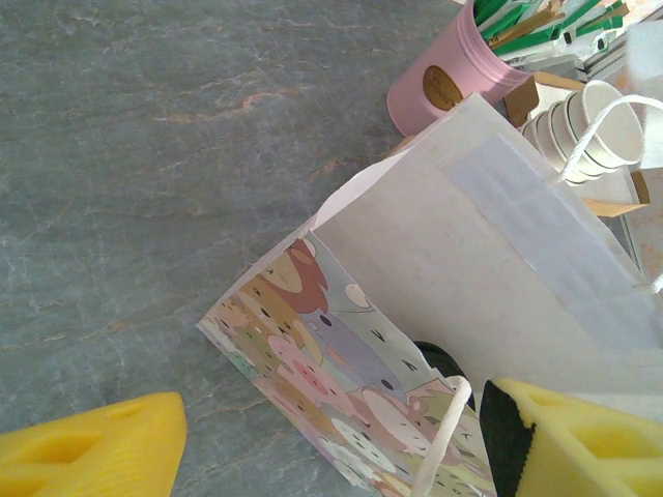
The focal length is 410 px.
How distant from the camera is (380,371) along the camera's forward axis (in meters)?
0.161

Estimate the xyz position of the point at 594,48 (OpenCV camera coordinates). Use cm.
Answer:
(24.8, -18.7, 37.4)

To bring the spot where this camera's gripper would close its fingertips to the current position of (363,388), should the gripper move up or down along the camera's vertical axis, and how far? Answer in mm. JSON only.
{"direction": "down", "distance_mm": 29}

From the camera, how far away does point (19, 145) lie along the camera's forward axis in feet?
1.112

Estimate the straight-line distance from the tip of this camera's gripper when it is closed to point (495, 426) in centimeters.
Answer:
3.6

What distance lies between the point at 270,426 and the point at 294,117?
1.072ft

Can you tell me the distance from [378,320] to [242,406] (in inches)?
10.53

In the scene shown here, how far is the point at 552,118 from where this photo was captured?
394 mm

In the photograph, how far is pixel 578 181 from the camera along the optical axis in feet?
1.334

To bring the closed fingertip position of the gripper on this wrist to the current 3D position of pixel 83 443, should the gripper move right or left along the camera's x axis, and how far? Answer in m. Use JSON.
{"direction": "left", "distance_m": 0.044}

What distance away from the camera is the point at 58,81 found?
367 millimetres

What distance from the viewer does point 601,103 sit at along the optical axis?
38.0 cm

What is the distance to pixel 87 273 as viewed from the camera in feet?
1.097

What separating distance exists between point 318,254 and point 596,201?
2.043ft

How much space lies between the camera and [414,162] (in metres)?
0.227

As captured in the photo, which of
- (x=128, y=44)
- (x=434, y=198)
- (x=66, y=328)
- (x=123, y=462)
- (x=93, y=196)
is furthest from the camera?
(x=128, y=44)

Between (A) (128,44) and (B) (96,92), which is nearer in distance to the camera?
(B) (96,92)

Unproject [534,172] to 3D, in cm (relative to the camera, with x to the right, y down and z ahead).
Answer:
(10.0, -3.7, 19.6)

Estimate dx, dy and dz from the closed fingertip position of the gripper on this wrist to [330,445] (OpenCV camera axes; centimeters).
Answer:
(0.2, 12.0, 22.5)

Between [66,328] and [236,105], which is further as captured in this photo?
[236,105]

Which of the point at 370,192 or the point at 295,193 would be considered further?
the point at 295,193

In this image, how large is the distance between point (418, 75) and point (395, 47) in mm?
126

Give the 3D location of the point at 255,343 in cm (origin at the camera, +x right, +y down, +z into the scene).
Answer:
(-4.6, 6.0, 26.3)

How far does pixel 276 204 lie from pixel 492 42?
0.266 m

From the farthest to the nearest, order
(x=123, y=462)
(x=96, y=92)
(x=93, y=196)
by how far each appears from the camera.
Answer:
(x=96, y=92) → (x=93, y=196) → (x=123, y=462)

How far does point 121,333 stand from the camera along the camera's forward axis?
33.3 cm

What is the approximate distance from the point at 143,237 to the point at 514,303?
0.305 m
